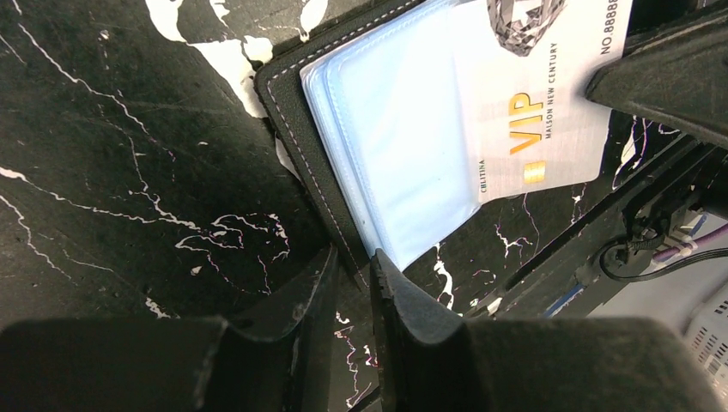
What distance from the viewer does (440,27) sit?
115mm

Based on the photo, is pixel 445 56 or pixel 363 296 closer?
pixel 445 56

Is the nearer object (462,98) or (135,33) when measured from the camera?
(135,33)

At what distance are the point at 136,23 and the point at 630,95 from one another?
150 mm

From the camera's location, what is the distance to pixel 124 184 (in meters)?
0.102

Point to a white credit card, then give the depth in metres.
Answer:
(533, 102), 0.136 metres

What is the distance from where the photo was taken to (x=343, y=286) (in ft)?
0.533

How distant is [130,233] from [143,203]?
10 millimetres

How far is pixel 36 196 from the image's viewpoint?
9.4 cm

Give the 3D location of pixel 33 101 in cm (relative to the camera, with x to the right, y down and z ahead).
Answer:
(-7.5, -2.5, 8.5)

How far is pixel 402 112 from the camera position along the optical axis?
0.122m

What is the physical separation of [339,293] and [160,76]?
0.353ft

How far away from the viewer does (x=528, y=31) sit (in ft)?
0.395

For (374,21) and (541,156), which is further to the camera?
(541,156)

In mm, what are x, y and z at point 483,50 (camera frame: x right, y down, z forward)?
(42, -53, 124)

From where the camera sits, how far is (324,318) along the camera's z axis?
112mm

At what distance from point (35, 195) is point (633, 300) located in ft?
1.582

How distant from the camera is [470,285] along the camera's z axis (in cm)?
21.2
